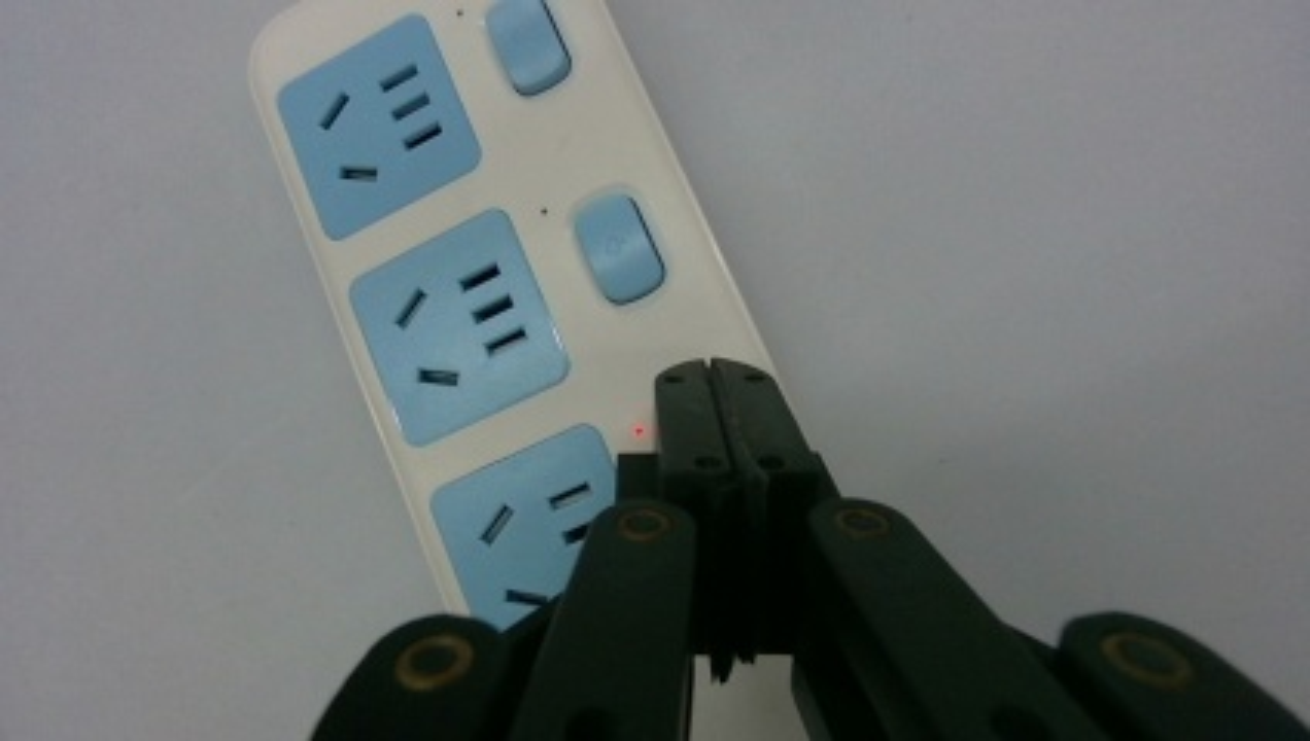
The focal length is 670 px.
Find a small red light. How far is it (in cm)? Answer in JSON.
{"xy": [641, 427], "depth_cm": 11.4}
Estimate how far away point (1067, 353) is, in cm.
12.9
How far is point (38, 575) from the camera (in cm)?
16.9
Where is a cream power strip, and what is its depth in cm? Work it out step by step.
Pixel: (464, 233)
Edge pixels: (343, 337), (694, 200)
Apparent span = √((694 − 343)² + (337 − 200)²) = 377 px
Real span ≈ 7.0 cm
Depth = focal length × real span ÷ apparent span = 670 × 7.0 ÷ 377 = 12.4 cm
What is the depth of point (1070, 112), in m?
0.13
